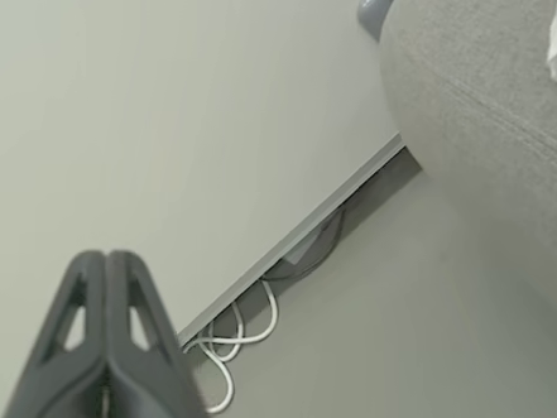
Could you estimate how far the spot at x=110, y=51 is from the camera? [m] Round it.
0.68 m

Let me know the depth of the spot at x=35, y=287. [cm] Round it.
78 cm

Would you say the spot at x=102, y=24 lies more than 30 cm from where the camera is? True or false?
true

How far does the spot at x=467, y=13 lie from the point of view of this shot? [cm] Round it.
39 cm

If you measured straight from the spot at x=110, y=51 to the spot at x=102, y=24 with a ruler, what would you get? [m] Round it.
0.03 m

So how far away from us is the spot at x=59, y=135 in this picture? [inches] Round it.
28 in

